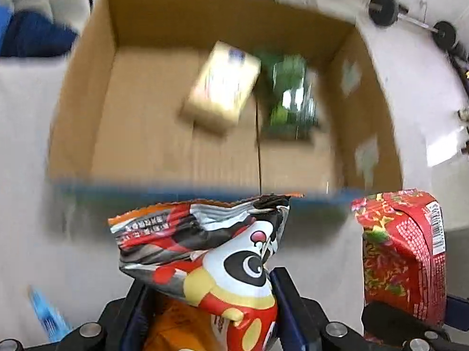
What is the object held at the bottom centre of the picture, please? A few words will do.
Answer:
A shiny packet with a cartoon face
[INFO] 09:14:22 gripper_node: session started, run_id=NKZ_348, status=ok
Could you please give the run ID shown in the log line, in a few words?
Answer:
The run ID is NKZ_348
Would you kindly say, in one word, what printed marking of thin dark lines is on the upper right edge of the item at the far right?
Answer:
Barcode
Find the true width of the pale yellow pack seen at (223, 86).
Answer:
6.4 centimeters
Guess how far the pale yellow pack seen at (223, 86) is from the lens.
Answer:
32.4 centimeters
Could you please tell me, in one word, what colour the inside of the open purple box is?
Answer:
Brown (not purple)
